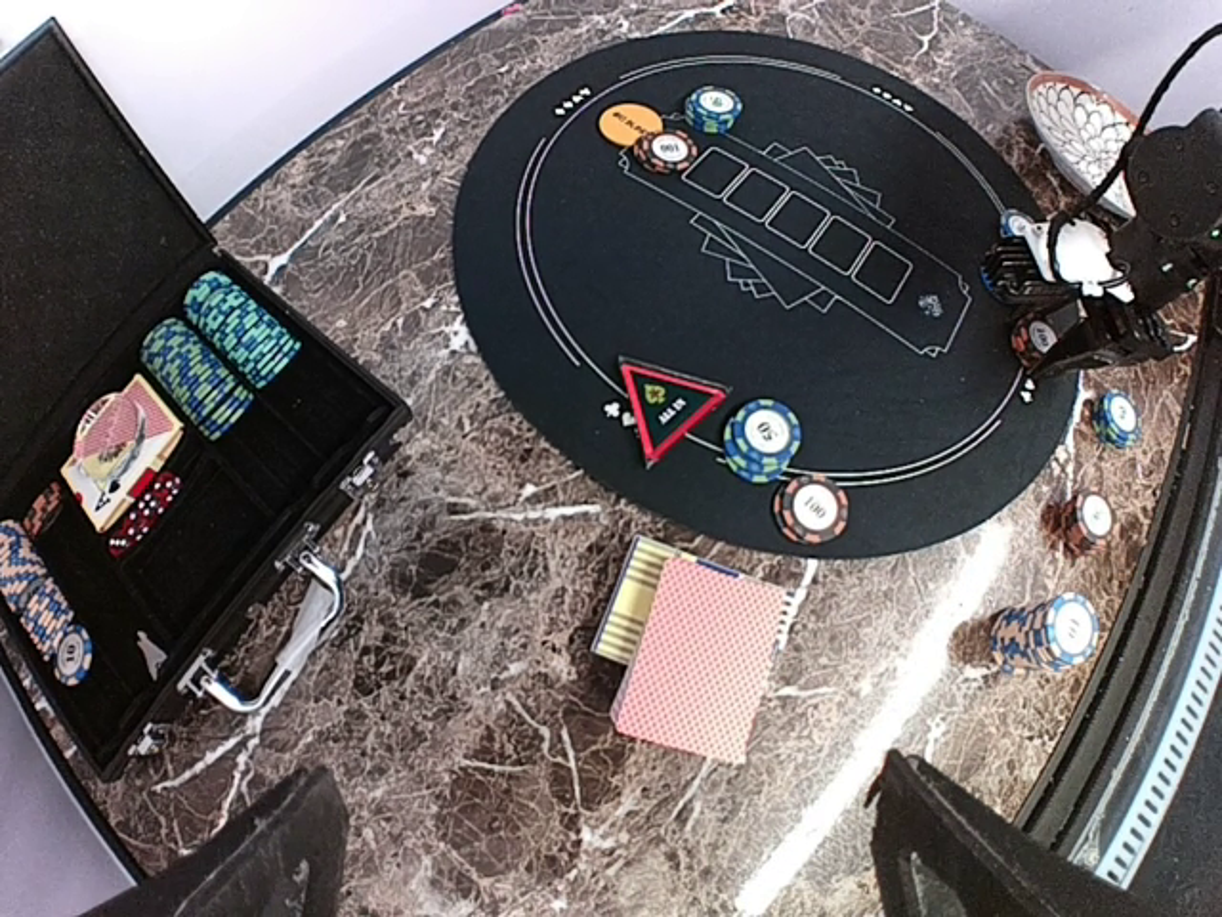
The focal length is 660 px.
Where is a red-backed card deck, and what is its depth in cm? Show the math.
Position in the image: (694, 686)
Edges: (674, 747), (724, 574)
Size in pixels = sqrt((724 - 674)**2 + (747 - 574)**2) = 180 px
Real size ~ 8.7 cm
Depth = focal length * real size / size in pixels = 660 * 8.7 / 180 = 31.9 cm
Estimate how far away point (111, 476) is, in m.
0.339
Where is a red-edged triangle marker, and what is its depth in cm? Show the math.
Position in the image: (673, 402)
Edges: (634, 413), (726, 387)
Size in pixels = sqrt((726 - 634)**2 + (413 - 387)**2) = 96 px
Real size ~ 5.8 cm
Depth = focal length * real size / size in pixels = 660 * 5.8 / 96 = 39.9 cm
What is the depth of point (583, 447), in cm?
37.4
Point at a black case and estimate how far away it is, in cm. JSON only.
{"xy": [104, 247], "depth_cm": 33.0}
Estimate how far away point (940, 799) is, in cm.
7.3
